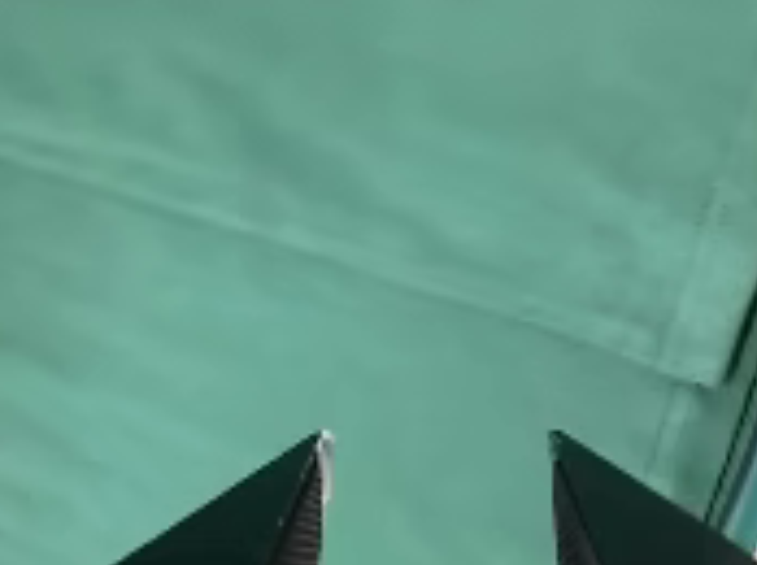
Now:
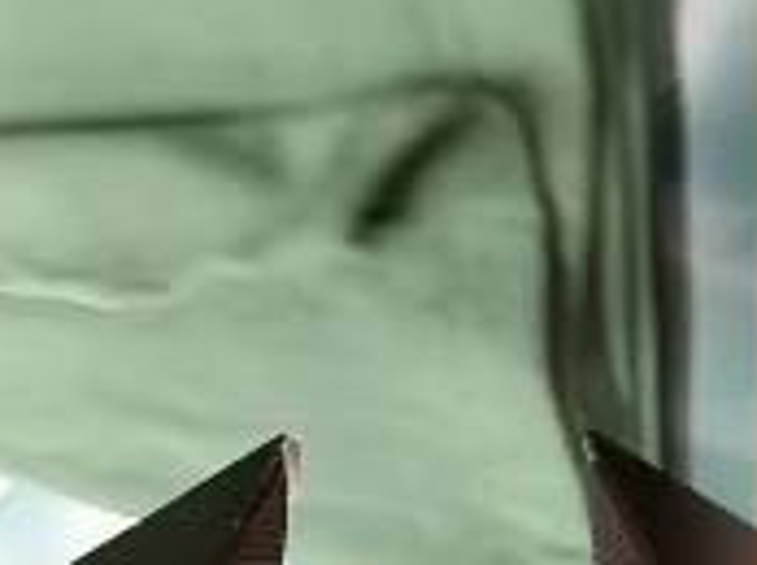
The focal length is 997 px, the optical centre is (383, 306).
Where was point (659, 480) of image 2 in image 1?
on the gripper
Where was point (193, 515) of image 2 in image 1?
on the gripper
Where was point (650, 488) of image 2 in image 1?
on the gripper
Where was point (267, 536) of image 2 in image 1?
on the gripper
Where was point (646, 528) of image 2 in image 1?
on the gripper
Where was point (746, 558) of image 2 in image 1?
on the gripper
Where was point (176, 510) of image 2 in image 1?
on the gripper
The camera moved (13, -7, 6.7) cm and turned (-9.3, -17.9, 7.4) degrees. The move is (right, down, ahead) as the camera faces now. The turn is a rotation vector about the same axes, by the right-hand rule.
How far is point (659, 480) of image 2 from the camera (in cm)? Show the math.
Same point in image 1: it moves with the camera, so can't triangulate
Estimated depth ≈ 14.1 cm
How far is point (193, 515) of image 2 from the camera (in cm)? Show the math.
Same point in image 1: it moves with the camera, so can't triangulate
Estimated depth ≈ 13.2 cm
